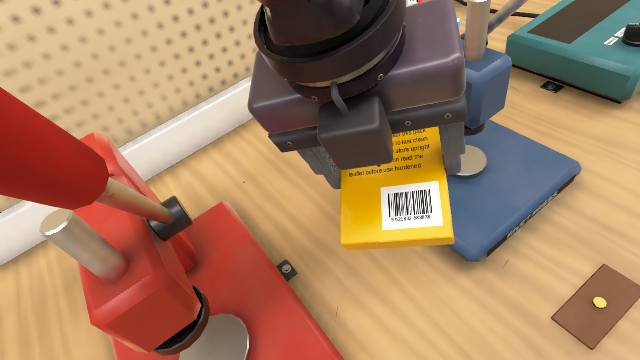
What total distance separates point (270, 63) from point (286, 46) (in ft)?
0.04

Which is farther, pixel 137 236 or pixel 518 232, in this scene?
pixel 518 232

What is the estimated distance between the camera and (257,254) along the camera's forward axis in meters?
0.46

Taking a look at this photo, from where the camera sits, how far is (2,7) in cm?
44.4

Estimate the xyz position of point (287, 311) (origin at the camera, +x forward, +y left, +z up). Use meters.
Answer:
(0.399, 0.035, -0.142)

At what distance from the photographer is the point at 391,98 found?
182 mm

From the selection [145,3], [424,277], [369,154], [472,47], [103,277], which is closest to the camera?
[369,154]

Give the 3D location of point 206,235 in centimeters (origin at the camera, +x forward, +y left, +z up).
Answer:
(49.6, 15.2, -7.4)

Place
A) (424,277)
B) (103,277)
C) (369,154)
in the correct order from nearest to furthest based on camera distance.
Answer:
(369,154)
(103,277)
(424,277)

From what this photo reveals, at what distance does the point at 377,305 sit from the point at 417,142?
0.21 metres

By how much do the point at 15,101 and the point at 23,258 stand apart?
2.158 feet

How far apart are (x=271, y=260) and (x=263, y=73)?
1.070 feet

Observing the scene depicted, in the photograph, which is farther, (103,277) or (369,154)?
(103,277)

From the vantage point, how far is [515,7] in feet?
1.15

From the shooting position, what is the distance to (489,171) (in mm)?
468

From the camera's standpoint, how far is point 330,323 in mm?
411

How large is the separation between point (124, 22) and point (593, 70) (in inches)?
26.50

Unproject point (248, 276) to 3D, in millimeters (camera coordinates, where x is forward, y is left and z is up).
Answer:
(439, 85, -115)

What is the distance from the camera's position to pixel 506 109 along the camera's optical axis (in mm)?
580

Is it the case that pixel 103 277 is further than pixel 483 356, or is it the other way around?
pixel 483 356

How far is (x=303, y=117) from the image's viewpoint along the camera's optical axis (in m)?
0.20

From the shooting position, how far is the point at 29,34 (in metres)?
0.47

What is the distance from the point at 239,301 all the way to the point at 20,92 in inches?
16.14
